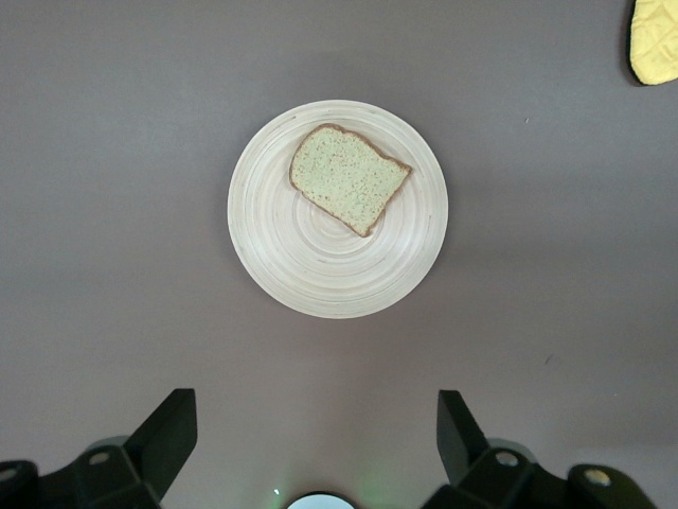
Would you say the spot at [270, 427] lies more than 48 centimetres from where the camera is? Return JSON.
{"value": true}

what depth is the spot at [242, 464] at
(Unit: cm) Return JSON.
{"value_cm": 71.3}

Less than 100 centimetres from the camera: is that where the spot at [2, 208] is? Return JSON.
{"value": true}

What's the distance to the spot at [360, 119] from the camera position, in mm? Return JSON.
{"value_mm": 531}

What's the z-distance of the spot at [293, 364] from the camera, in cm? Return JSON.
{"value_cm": 66.4}

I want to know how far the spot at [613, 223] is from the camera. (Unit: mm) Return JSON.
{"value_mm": 608}

